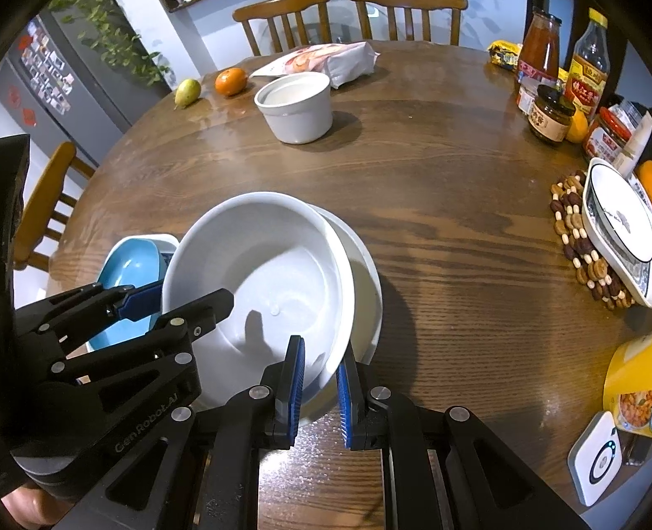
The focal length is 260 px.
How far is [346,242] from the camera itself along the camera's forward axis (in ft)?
0.471

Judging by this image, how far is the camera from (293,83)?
10.17 inches

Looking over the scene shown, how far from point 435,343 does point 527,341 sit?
0.081 metres

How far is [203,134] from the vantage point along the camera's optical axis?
344 mm

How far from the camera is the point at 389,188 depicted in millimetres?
228

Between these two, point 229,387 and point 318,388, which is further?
point 229,387

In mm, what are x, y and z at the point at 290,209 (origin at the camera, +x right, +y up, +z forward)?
(-17, 28, 125)

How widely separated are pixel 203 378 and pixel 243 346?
0.036 metres

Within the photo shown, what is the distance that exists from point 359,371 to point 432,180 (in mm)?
201

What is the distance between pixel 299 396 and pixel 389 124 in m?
0.298

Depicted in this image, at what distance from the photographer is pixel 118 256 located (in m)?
0.233

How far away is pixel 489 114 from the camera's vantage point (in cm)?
26.0

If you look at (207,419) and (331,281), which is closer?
(207,419)

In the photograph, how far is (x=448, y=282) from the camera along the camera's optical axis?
0.597 ft

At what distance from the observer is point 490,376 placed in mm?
146

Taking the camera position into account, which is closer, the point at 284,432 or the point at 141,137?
the point at 284,432

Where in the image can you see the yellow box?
(632, 384)

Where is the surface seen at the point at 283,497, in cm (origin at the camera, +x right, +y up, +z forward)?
(-3.1, -17.2, 13.2)
